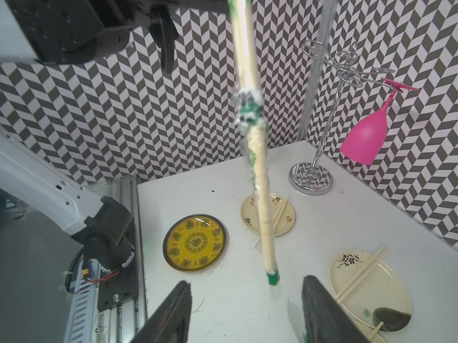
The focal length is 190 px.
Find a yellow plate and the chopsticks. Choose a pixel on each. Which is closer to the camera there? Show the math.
Yellow plate: pixel (194, 241), depth ~ 48.9 cm
Chopsticks: pixel (280, 213), depth ~ 55.6 cm
Comparison: 48.9 < 55.6
Answer: yellow plate
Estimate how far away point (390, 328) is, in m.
0.357
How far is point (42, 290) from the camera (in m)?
0.398
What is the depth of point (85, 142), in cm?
56.2
